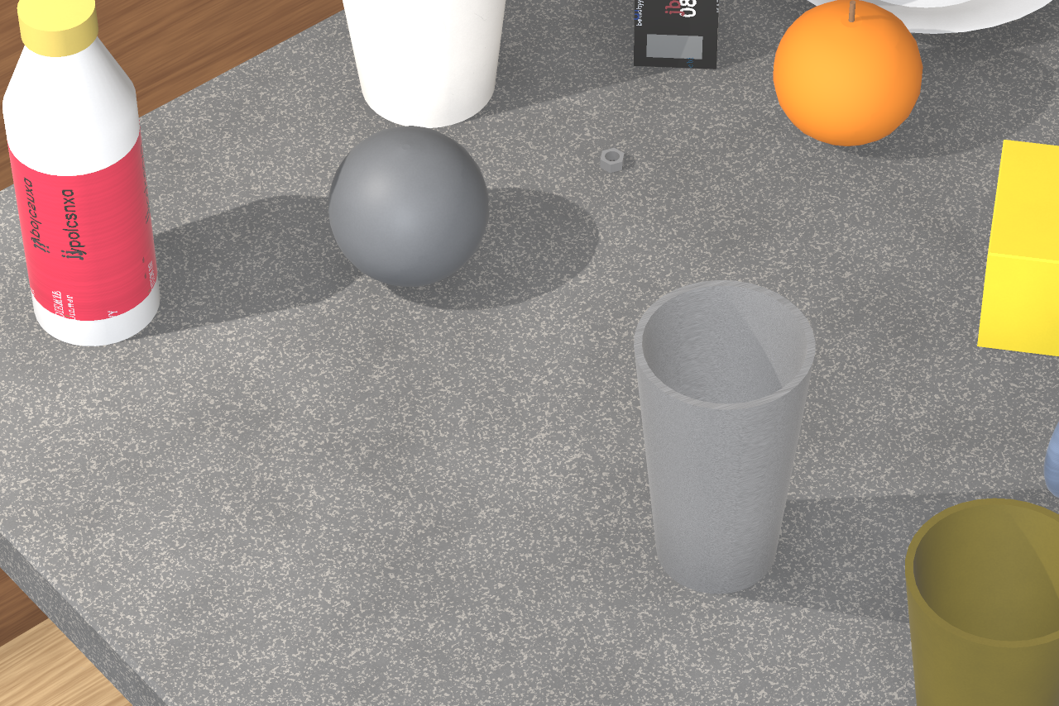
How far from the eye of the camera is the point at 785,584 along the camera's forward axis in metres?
1.371

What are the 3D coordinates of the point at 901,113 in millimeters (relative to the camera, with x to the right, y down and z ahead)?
(159, -102, 1519)

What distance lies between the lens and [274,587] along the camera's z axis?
137.3 centimetres

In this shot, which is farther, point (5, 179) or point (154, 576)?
point (5, 179)

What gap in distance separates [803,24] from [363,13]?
0.188 metres

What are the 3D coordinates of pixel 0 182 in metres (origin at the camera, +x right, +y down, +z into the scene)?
(-0.293, -0.095, 1.970)

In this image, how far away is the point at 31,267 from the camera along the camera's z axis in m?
1.448

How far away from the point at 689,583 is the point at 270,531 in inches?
6.54

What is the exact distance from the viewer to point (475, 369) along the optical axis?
1453 millimetres

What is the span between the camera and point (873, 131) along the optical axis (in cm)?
151.9

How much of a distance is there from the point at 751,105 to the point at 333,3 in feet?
1.825

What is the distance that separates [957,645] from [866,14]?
36.6 cm

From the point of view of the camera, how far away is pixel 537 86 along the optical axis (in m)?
1.574

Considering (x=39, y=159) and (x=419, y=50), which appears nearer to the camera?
(x=39, y=159)

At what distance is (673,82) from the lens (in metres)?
1.575

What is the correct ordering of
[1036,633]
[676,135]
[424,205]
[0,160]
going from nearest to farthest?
[1036,633], [424,205], [676,135], [0,160]

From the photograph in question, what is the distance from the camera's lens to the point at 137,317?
1465 millimetres
